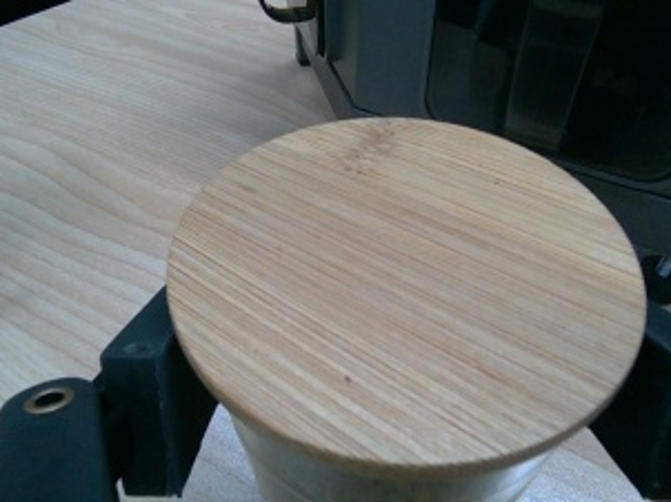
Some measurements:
the round bamboo lid measured width = 0.055 meters
